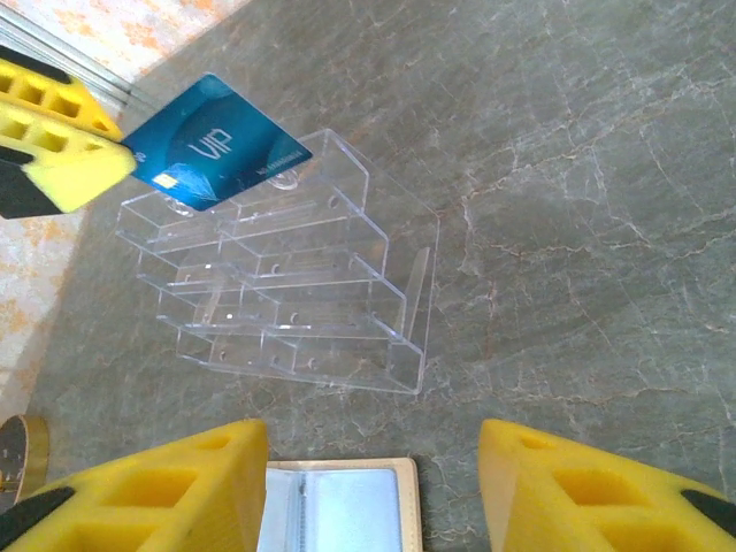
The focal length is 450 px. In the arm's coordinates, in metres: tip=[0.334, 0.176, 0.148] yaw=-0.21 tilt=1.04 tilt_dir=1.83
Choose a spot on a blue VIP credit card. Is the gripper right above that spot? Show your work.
Blue VIP credit card: pixel (208, 146)
Going straight down, the gripper lands at: (565, 456)
Gap right in the image ≈ -0.088 m
Gap up in the image ≈ 0.121 m
Image right, in the arm's axes = (cos(yaw), sin(yaw)) = (cos(-0.21), sin(-0.21)) = (0.978, -0.208)
Image up, in the arm's axes = (-sin(yaw), cos(yaw)) = (0.208, 0.978)
Move = gap right × image right + gap up × image up = -0.088 × (0.978, -0.208) + 0.121 × (0.208, 0.978) = (-0.061, 0.137) m
New position = tip + move = (0.334, 0.176) + (-0.061, 0.137) = (0.273, 0.313) m
Length of the move = √((-0.061)² + 0.137²) = 0.150 m
Lined up (within 0.02 m)? 0.150 ≥ 0.02, so no
